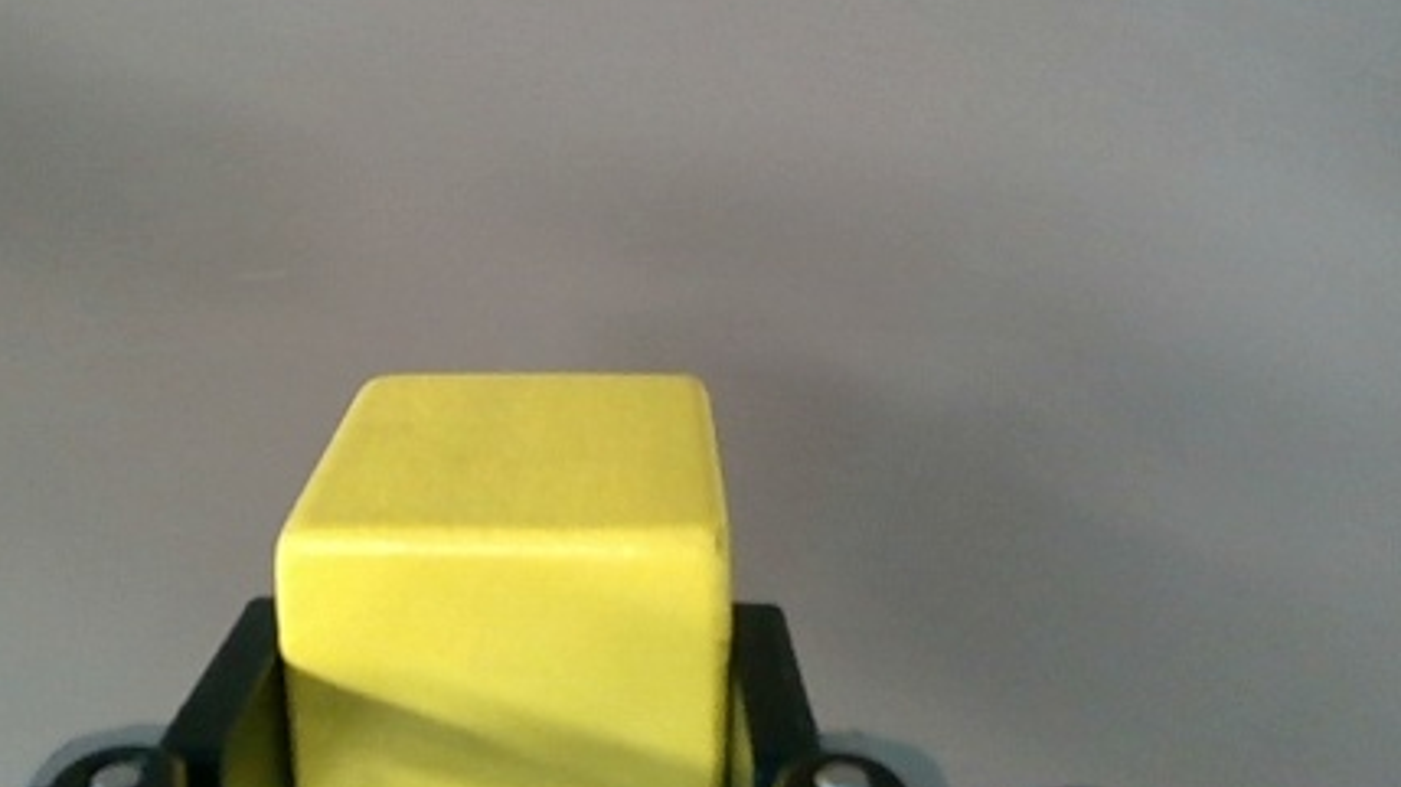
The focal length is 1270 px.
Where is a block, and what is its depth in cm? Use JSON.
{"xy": [507, 638], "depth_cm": 13.6}
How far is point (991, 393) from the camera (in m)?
0.354
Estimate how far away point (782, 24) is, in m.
0.335
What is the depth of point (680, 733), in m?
0.138
